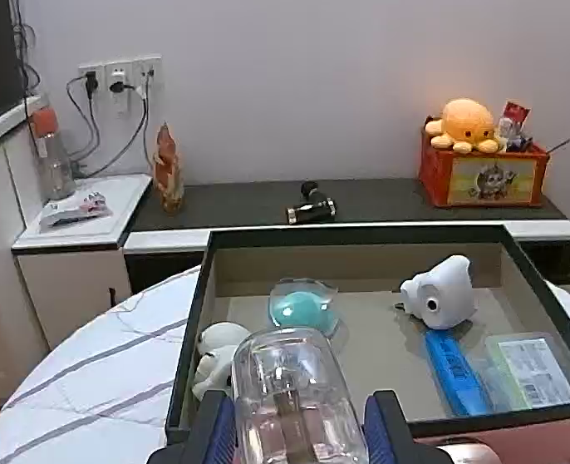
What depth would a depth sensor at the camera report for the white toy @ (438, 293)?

15.2 in

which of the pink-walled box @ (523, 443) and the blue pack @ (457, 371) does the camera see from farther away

the blue pack

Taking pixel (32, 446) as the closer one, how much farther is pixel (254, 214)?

39.6 in

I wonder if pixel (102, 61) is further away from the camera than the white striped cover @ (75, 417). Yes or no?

yes

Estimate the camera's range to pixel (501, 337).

13.9 in

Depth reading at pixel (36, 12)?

49.6 in

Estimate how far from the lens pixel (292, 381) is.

4.7 in

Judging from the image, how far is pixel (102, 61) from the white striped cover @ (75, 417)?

48.7 in

